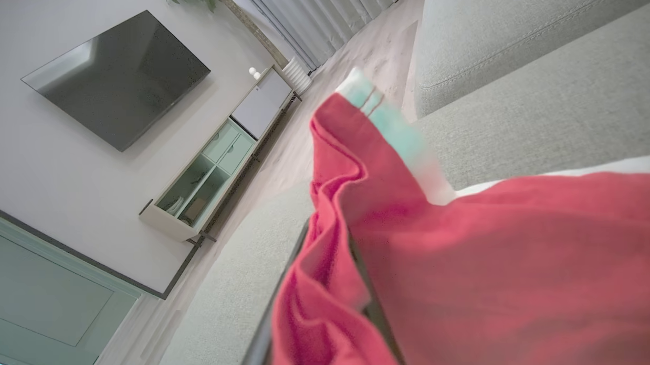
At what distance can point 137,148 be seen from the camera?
201.5cm

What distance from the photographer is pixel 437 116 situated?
0.970ft

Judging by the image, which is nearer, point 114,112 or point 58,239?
point 58,239

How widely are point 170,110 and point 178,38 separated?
0.81 meters

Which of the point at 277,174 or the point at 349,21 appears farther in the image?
the point at 349,21

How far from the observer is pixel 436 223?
12.4cm

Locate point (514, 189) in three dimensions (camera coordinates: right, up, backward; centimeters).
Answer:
(9.7, -0.4, -13.2)

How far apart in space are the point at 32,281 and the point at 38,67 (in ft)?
5.07

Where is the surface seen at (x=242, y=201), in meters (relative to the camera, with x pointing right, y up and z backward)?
(-0.672, -0.154, -2.100)

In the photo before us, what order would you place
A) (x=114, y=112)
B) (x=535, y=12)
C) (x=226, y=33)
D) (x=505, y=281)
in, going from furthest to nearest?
(x=226, y=33) > (x=114, y=112) > (x=535, y=12) > (x=505, y=281)

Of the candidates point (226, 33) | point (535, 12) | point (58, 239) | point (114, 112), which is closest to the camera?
point (535, 12)

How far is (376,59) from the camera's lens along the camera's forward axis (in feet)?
6.61

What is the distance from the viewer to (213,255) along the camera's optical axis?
1.73 m

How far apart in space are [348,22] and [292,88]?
121.2 cm

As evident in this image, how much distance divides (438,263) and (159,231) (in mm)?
2275

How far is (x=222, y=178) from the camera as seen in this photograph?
6.980 ft

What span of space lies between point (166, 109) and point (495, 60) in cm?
243.9

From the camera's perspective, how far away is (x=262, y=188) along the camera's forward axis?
1936 mm

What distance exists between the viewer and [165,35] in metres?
2.36

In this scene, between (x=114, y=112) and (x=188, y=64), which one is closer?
(x=114, y=112)

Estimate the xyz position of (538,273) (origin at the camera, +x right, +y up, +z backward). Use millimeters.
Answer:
(90, -38, -105)

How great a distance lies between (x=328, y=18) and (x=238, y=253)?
11.988 feet

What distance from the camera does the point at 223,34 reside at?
2.93m
